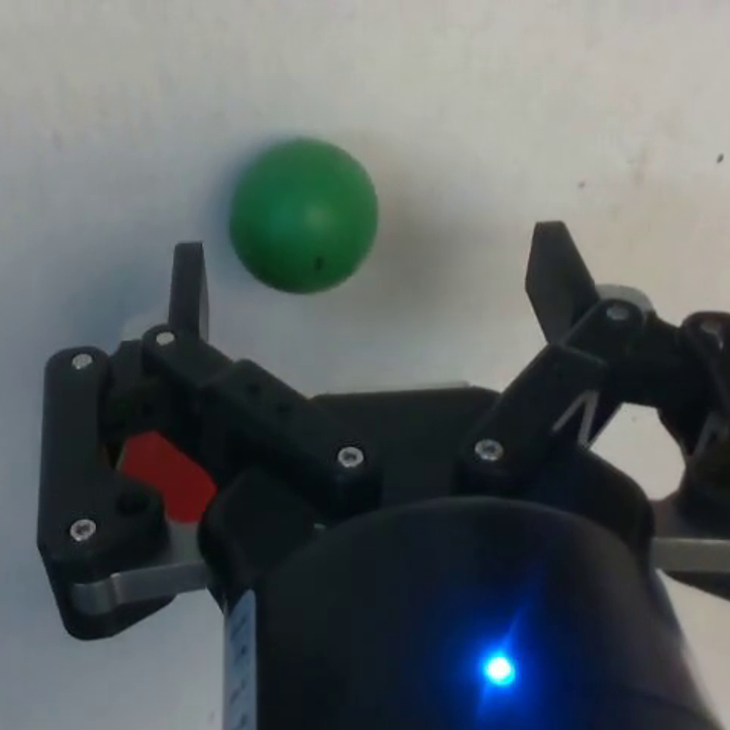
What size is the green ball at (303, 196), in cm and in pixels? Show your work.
Actual size ≈ 4.5 cm
Opposite edges: (303, 137), (303, 292)
Apparent size = 292 - 137 = 155 px
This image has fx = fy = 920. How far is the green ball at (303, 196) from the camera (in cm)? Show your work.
Depth = focal length × actual size / apparent size = 920 × 4.5 / 155 = 26.7 cm
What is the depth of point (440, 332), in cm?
32.4
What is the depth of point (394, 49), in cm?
26.2
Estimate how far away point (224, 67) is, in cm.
26.5
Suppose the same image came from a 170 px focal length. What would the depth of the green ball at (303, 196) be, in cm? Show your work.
Depth = focal length × actual size / apparent size = 170 × 4.5 / 155 = 4.9 cm
